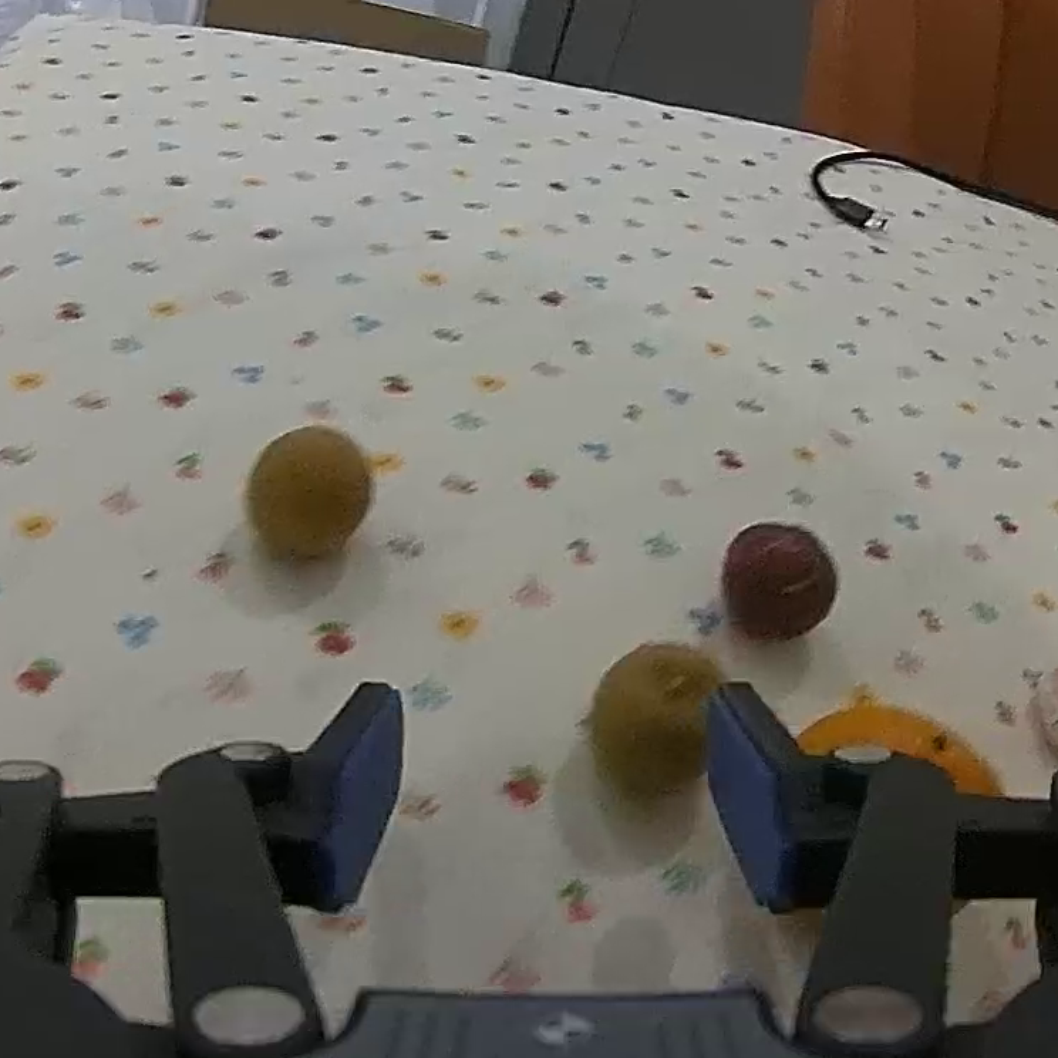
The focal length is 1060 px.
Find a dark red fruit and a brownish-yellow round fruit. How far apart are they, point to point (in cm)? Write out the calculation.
Dark red fruit: pixel (781, 582), depth ~ 21.9 cm
Brownish-yellow round fruit: pixel (306, 485), depth ~ 20.3 cm
Gap across the image ~ 9.8 cm
Depth gap = 21.9 - 20.3 = 1.6 cm
Total distance = sqrt(gap across the image**2 + depth gap**2) = sqrt(9.8**2 + 1.6**2) = 9.9 cm
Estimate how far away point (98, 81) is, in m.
0.376
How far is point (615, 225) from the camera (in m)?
0.379
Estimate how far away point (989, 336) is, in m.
0.396
